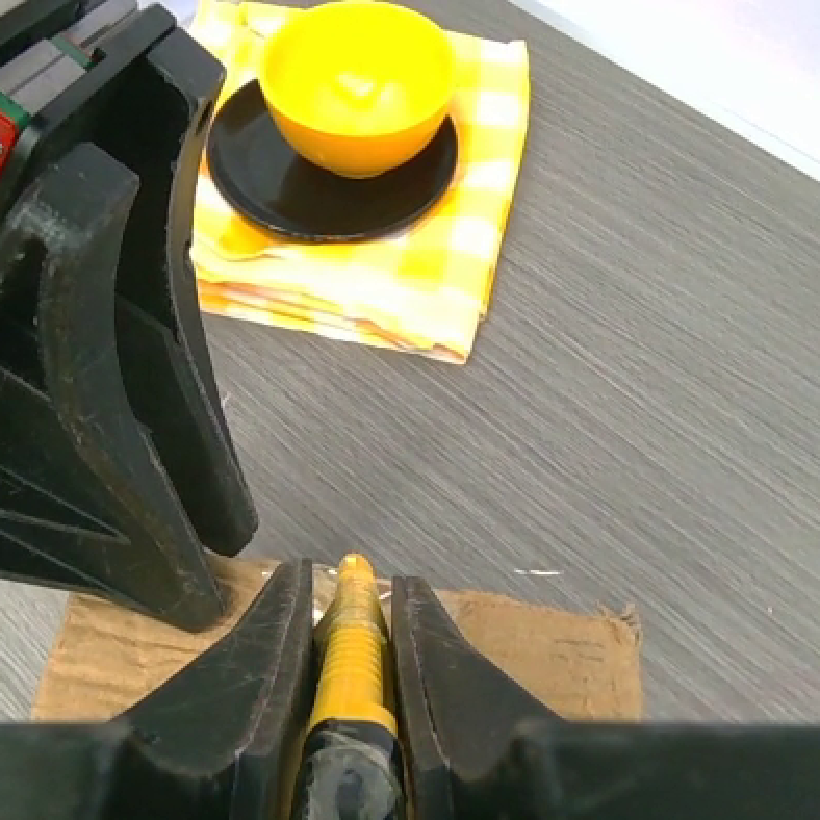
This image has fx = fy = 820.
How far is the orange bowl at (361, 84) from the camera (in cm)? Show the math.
Actual span ≈ 10.4 cm
Opposite edges: (261, 89), (452, 89)
Apparent span = 452 - 261 = 191 px
Distance = focal length · actual span / apparent span = 820 · 10.4 / 191 = 44.6 cm
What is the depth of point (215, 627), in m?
0.204
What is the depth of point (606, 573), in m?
0.397
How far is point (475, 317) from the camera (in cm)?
44.8
